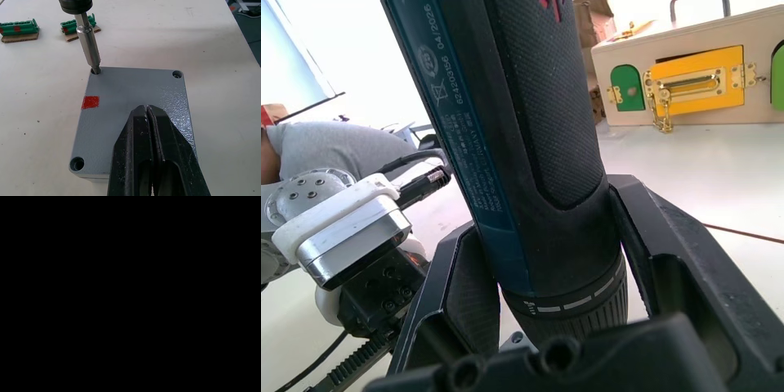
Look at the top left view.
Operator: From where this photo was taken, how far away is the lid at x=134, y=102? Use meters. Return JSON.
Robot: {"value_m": 0.108}
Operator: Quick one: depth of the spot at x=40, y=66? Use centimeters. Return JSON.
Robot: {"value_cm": 19.4}
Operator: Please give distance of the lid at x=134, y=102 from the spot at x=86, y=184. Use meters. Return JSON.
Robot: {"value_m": 0.079}
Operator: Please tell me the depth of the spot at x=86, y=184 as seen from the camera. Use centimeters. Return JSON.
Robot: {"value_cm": 12.8}
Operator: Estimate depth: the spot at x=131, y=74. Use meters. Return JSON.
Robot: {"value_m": 0.122}
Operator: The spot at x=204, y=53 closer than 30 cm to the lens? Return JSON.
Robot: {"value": true}
